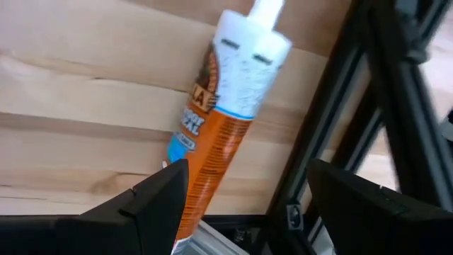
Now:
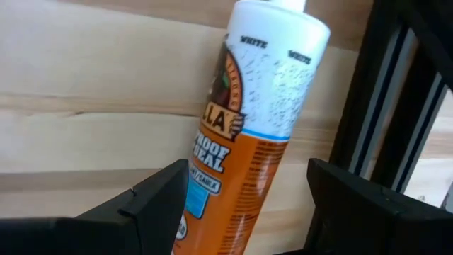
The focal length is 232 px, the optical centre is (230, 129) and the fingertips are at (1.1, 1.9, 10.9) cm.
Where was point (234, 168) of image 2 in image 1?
[206, 133]
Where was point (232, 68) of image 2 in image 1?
[213, 61]
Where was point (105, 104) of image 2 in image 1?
[118, 74]
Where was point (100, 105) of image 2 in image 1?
[114, 74]
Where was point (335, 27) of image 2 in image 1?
[309, 37]
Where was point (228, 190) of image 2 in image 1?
[200, 149]
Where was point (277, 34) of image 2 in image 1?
[247, 41]
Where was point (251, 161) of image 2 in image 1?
[219, 130]
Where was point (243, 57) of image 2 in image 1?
[221, 54]
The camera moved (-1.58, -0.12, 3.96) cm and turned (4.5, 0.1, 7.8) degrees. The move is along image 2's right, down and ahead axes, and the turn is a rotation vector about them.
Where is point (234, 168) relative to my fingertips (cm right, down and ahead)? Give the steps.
In image 1: (206, 133)
Lens distortion: small
With the camera's turn undone = (206, 133) rotated by (-4.5, -0.1, -7.8) degrees = (207, 155)
Parallax in x = 207 − 234 = -27 px
Pixels from centre = 207 − 230 = -23 px
Depth = (focal length × move right − pixels from centre × move ahead) / parallax = (232 × (-1.58) − (-23) × 3.96) / (-27) = (-366.56 − (-91.08)) / (-27) = -275.48 / (-27) = 10.2 cm
Right of the camera = (x − centre x) × depth / focal length = (234 − 230) × 10.2 / 232 = 0.2 cm
Down from the camera = (y − centre y) × depth / focal length = (168 − 129) × 10.2 / 232 = 1.7 cm
From the fingertips = (right, down, depth) − fingertips = (0.2, 1.7, 10.2) − (1.1, 1.9, 10.9) = (-0.9, -0.2, -0.7) cm
Would the fingertips close on that exact spot? yes
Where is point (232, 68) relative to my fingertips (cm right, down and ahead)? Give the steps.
In image 1: (213, 61)
Lens distortion: small
With the camera's turn undone = (213, 61) rotated by (-4.5, -0.1, -7.8) degrees = (205, 83)
Parallax in x = 205 − 232 = -27 px
Pixels from centre = 205 − 230 = -25 px
Depth = (focal length × move right − pixels from centre × move ahead) / parallax = (232 × (-1.58) − (-25) × 3.96) / (-27) = (-366.56 − (-99)) / (-27) = -267.56 / (-27) = 9.9 cm
Right of the camera = (x − centre x) × depth / focal length = (232 − 230) × 9.9 / 232 = 0.1 cm
Down from the camera = (y − centre y) × depth / focal length = (68 − 129) × 9.9 / 232 = -2.6 cm
From the fingertips = (right, down, depth) − fingertips = (0.1, -2.6, 9.9) − (1.1, 1.9, 10.9) = (-1.0, -4.5, -1.0) cm
Would the fingertips close on that exact spot? no
